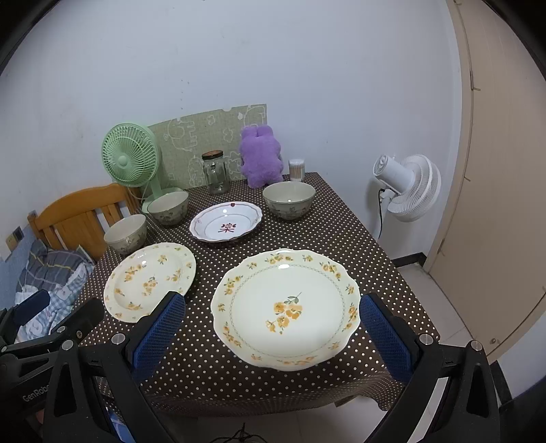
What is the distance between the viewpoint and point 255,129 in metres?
0.675

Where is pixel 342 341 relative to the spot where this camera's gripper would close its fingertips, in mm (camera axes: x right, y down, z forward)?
(85, 96, 92)

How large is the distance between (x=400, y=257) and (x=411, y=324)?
3.784ft

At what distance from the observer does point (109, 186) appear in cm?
67.7

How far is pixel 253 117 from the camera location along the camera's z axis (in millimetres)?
669

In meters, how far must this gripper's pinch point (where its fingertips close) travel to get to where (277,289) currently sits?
0.210

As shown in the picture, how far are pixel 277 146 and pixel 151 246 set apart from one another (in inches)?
19.85

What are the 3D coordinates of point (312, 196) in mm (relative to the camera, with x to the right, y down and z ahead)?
(93, -82, 460)

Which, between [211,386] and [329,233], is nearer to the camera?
[211,386]

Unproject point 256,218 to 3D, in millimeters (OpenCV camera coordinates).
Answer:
(-33, -35, 485)

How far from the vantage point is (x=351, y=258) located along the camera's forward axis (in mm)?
387

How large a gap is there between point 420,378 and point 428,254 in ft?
4.952

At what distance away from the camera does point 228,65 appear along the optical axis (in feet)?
1.775

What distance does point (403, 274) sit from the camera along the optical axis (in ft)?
3.973

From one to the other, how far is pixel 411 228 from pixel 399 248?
0.156m

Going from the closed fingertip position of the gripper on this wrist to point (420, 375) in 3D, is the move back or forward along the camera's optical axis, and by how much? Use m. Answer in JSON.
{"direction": "back", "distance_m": 0.084}

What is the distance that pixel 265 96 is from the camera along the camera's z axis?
2.058 feet

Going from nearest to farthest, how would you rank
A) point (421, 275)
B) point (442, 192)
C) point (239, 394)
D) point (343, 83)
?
point (239, 394)
point (343, 83)
point (442, 192)
point (421, 275)

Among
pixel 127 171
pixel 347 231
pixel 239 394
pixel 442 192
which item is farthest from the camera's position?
pixel 442 192

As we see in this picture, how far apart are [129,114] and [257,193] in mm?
596

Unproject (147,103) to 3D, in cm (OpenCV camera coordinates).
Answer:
(-45.3, -47.7, 56.3)

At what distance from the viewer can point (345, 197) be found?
0.898 m

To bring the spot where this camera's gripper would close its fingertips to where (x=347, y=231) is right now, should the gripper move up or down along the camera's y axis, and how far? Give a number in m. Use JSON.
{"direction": "up", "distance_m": 0.040}

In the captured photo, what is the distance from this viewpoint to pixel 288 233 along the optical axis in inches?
18.64

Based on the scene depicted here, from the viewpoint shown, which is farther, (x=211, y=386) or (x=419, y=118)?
(x=419, y=118)

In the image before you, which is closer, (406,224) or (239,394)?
(239,394)

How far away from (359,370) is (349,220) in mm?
364
